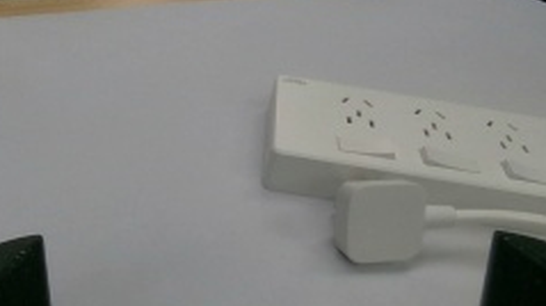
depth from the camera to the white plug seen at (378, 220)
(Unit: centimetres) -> 21.7 cm.
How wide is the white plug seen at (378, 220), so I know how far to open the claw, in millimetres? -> 39 mm.
